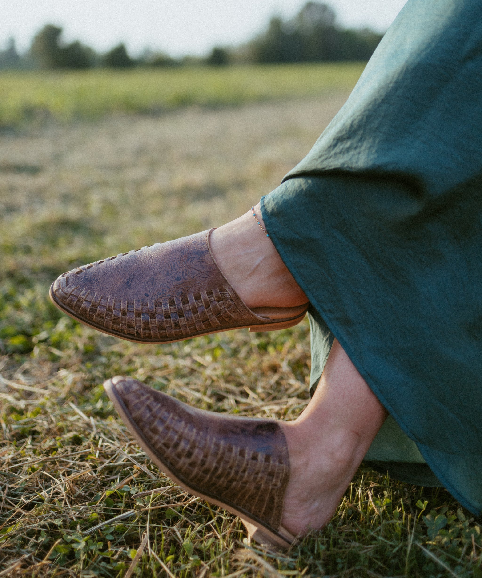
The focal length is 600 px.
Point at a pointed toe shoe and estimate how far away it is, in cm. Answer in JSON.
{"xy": [162, 295], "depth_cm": 63.8}
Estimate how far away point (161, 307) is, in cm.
63.8
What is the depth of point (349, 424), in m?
0.565
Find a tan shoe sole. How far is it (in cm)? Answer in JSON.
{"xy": [246, 520], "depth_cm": 55.6}
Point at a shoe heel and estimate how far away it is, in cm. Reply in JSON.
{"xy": [276, 325], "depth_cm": 67.6}
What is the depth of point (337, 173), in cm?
56.4
